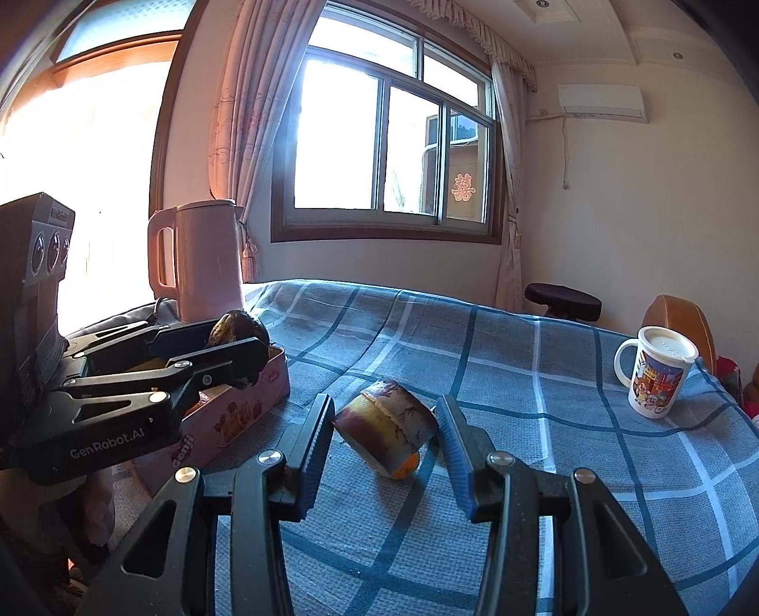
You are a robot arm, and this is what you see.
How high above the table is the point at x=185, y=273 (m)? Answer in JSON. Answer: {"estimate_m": 0.099}
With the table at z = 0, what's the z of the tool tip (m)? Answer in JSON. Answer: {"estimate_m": 0.101}
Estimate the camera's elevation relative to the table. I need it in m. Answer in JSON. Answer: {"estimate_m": 0.181}
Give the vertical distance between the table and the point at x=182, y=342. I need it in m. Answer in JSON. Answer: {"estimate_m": 0.114}
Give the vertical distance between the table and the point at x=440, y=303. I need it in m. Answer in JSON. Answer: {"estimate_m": 0.053}
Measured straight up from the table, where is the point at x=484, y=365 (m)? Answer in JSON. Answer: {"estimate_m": 0.000}
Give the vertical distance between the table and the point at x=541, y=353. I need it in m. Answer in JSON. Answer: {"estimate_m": 0.019}
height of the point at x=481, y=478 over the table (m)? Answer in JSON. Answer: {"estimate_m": 0.117}
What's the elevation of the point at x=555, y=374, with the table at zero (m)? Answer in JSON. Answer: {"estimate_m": 0.000}
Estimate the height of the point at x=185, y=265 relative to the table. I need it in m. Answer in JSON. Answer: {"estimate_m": 0.115}
